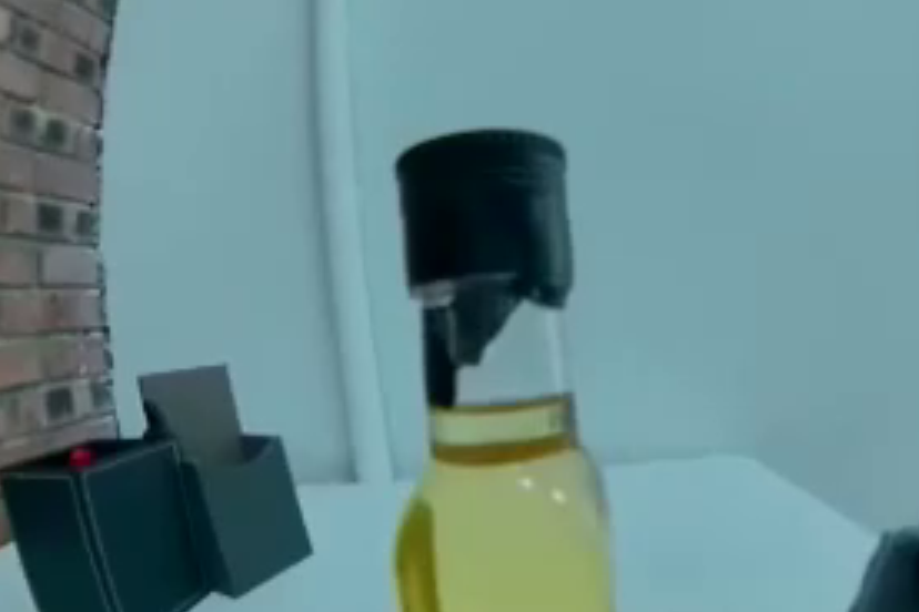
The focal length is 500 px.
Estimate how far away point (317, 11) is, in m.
0.50
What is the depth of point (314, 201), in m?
0.55
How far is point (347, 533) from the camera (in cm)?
41.5
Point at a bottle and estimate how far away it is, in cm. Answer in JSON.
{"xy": [504, 607], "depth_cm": 8.1}
